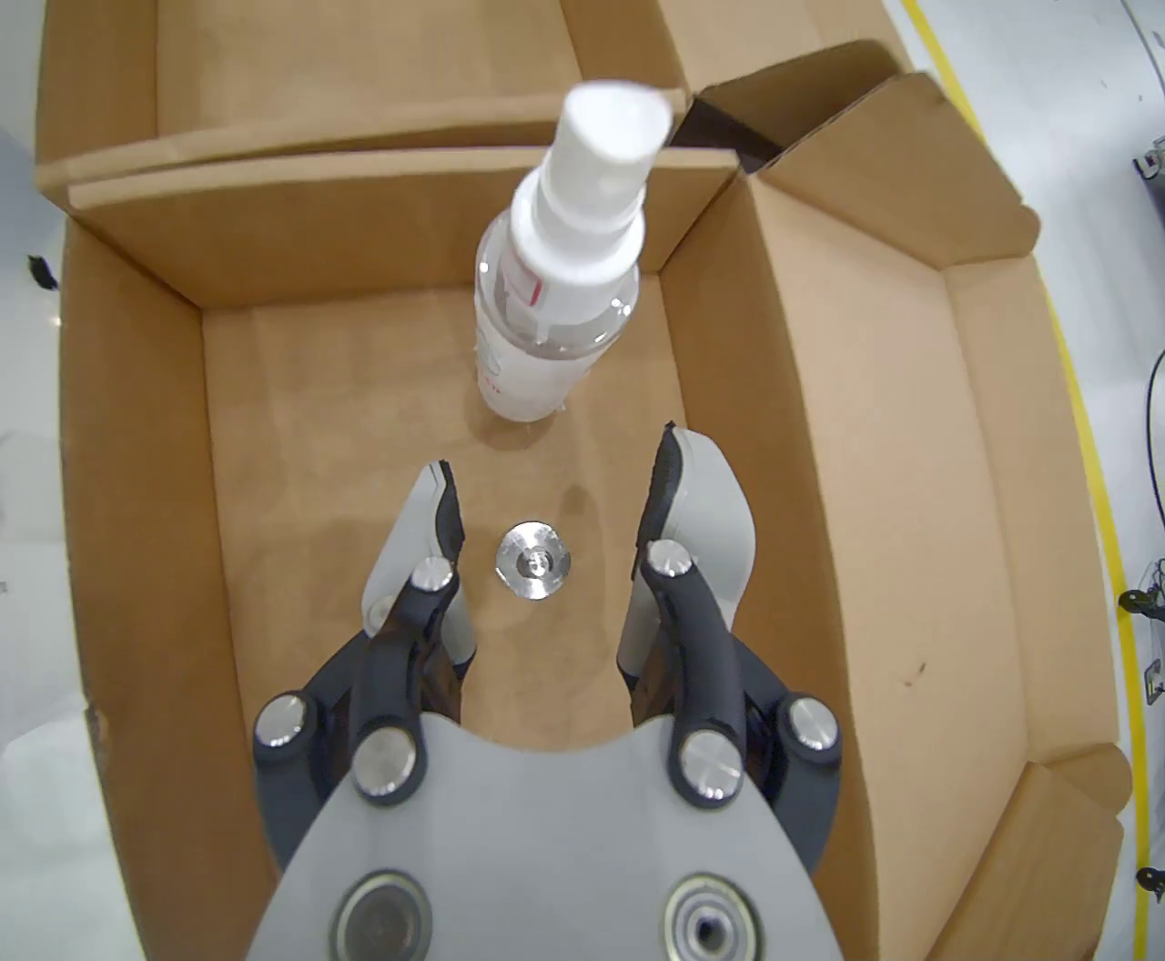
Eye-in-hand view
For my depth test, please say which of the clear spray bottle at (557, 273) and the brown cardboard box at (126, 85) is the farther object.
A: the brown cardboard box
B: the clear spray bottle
A
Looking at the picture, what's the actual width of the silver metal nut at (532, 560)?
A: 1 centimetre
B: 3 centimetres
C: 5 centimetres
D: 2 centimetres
B
